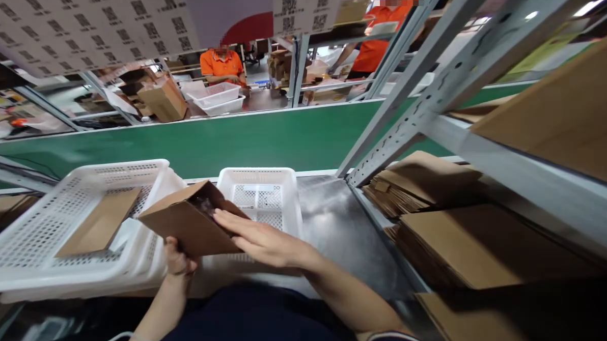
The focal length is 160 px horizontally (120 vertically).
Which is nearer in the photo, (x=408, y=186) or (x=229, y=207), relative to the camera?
(x=229, y=207)

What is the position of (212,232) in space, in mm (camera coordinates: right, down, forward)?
(-136, 130, 220)

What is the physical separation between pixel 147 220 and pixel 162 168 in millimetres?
268

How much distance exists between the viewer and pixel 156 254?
0.273 metres

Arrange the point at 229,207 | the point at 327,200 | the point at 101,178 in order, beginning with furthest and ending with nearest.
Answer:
the point at 327,200, the point at 101,178, the point at 229,207

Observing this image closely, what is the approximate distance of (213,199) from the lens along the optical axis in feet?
0.882

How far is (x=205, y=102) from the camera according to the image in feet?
3.650

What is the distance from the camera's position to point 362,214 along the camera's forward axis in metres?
0.796

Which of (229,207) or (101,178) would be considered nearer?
(229,207)

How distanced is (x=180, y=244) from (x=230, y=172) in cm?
46.1

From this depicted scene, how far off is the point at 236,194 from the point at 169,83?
1385mm

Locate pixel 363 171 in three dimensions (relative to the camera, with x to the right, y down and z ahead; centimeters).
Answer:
(22.2, 0.4, 78.2)

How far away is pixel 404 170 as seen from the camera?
684 millimetres

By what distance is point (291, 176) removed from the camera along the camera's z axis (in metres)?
0.669

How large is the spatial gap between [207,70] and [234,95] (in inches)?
22.91

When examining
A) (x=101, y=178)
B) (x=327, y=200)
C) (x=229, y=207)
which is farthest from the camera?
(x=327, y=200)

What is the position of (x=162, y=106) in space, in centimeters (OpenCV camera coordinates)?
(-107.1, -68.5, 96.3)

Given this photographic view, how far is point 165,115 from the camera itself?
1.047 meters

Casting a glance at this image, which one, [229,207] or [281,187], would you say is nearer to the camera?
[229,207]

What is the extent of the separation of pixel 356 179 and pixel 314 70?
1997 millimetres

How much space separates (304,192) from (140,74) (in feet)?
8.127

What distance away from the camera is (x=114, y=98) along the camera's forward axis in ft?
2.712

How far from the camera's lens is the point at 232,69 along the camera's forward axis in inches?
55.41
